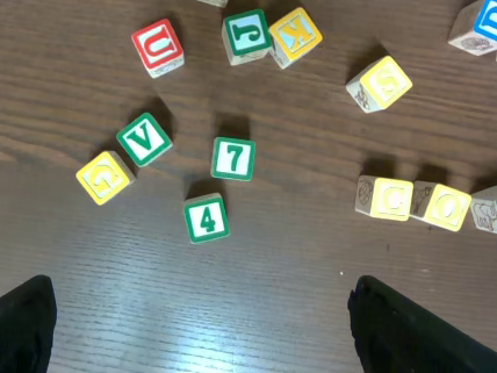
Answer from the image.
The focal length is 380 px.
**Question:** If the robot's other arm moved the blue-edged cube near (484, 26) into line with this gripper, toward which side of the image would it move it?
**Answer:** Left

**Question:** Could you work out how the green cube near (144, 140) must move to reach the yellow cube near (106, 176), in terms of the camera's left/right, up/down and forward/back?
**Answer:** 2.9 cm left, 2.7 cm down, 0.1 cm forward

**Question:** Answer down or up: on screen, which way is the yellow cube near (106, 176) from the blue-edged cube near (484, 26)?
**Answer:** Down

**Question:** If the gripper moves 35 cm straight forward, do its fingertips overshoot the position level with the blue-edged cube near (484, 26)? Reply YES or NO.
**Answer:** YES

